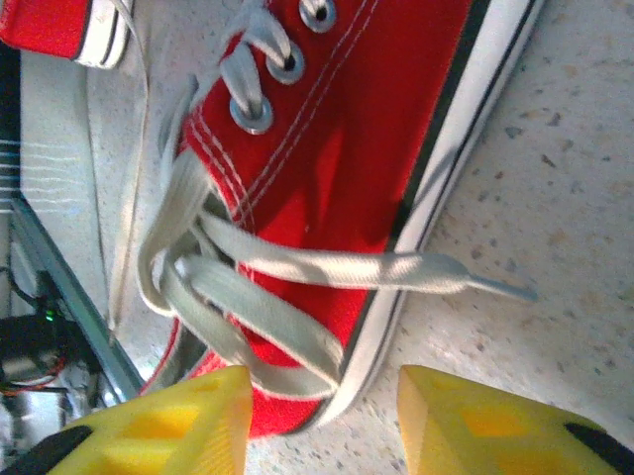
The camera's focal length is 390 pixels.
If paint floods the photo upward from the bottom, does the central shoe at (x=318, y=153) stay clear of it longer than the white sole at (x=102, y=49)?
No

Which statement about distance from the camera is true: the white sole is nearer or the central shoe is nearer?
The central shoe is nearer

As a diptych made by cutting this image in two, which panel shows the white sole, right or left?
Left

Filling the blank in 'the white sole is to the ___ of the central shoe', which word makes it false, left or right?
Right

